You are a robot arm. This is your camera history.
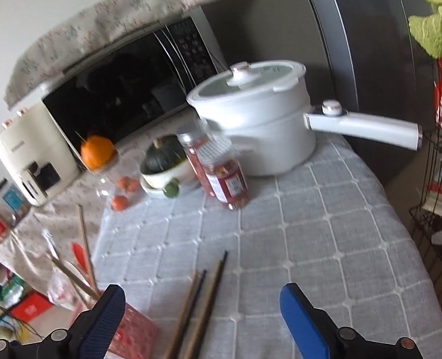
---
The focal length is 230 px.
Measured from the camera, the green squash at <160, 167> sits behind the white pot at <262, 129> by 0.101 meters.
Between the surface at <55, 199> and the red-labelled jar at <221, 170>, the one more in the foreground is the red-labelled jar at <221, 170>.
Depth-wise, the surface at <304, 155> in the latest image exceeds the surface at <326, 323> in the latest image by 0.355 meters.
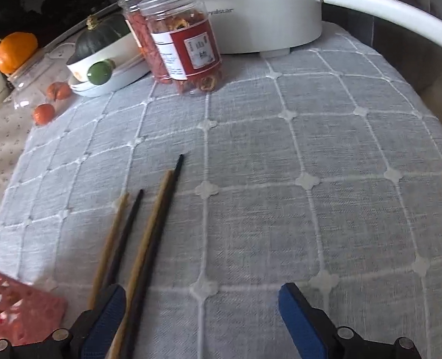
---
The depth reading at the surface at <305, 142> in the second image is 0.173 meters.
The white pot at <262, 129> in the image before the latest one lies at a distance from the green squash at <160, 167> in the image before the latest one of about 0.225 meters.
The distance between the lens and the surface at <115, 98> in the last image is 0.287 meters.
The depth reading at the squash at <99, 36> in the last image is 0.252 meters.
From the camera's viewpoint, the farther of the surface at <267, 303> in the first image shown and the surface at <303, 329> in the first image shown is the surface at <267, 303> in the first image shown.
